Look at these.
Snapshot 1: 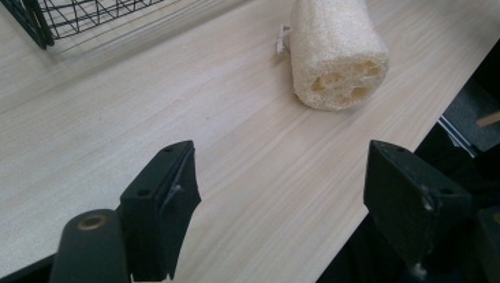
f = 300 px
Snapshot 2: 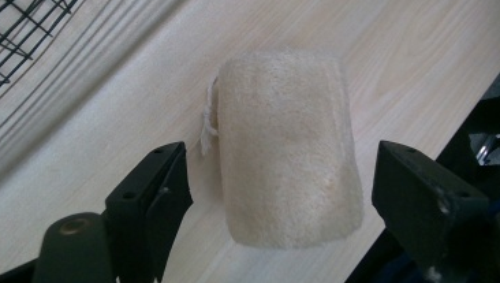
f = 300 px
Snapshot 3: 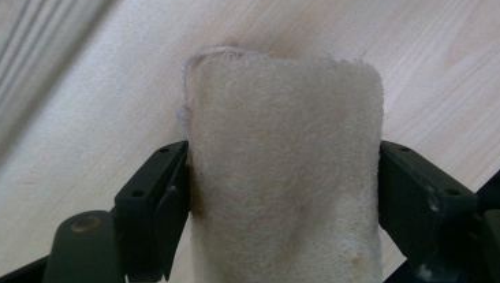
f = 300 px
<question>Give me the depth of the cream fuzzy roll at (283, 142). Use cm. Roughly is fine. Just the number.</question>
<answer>7</answer>
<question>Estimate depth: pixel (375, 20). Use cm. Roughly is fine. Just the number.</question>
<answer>12</answer>
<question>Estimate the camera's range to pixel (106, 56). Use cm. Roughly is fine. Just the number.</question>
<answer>11</answer>
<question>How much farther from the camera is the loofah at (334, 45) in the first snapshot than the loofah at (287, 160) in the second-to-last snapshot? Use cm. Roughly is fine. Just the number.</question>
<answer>7</answer>
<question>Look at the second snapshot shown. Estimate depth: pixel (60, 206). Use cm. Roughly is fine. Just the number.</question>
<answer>14</answer>
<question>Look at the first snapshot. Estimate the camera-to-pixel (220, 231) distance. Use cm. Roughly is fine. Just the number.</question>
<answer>18</answer>
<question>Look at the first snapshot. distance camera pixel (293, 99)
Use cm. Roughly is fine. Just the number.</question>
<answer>23</answer>
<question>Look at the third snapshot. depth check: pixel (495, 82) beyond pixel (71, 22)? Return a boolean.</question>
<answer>true</answer>
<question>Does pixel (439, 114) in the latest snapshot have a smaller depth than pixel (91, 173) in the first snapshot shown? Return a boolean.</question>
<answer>true</answer>
